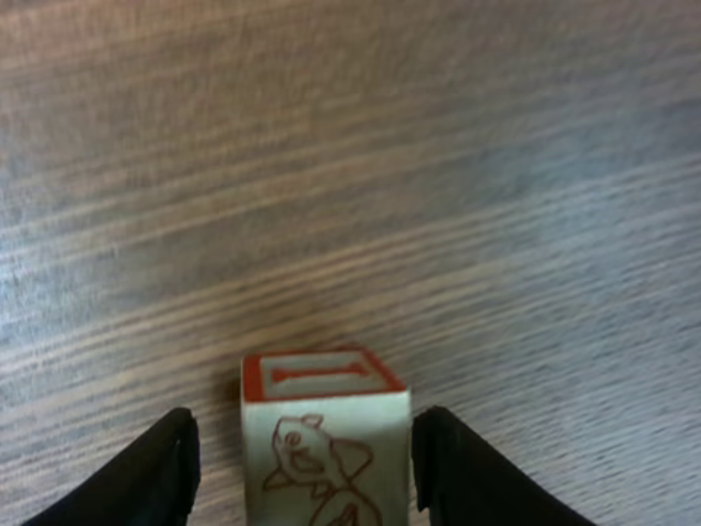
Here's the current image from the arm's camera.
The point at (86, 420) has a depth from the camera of 10.1cm.
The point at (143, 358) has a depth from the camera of 10.1cm.
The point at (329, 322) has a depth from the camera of 11.0cm.
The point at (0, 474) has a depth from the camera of 9.8cm.
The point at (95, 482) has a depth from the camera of 6.1cm.
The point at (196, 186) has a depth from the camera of 10.0cm.
